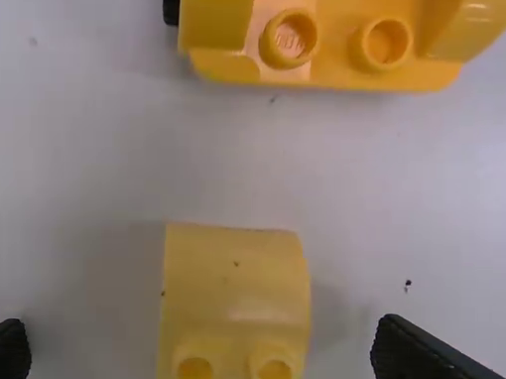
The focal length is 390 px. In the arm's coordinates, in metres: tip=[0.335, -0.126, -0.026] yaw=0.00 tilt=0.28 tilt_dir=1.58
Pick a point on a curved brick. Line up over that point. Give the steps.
Curved brick: at (237, 274)
Going straight down, the gripper lands at: (202, 338)
Gap right in the image ≈ 0.007 m
Gap up in the image ≈ 0.020 m
Image right, in the arm's axes = (cos(yaw), sin(yaw)) = (cos(0.00), sin(0.00)) = (1.000, 0.000)
Image up, in the arm's axes = (-sin(yaw), cos(yaw)) = (0.000, 1.000)
Move = gap right * image right + gap up * image up = 0.007 * (1.000, 0.000) + 0.020 * (0.000, 1.000) = (0.007, 0.020) m
Target = tip + move = (0.335, -0.126) + (0.007, 0.020) = (0.342, -0.106) m
Length of the move = sqrt(0.007^2 + 0.020^2) = 0.021 m
Already lined up (within 0.02 m)? 0.021 >= 0.02, so no
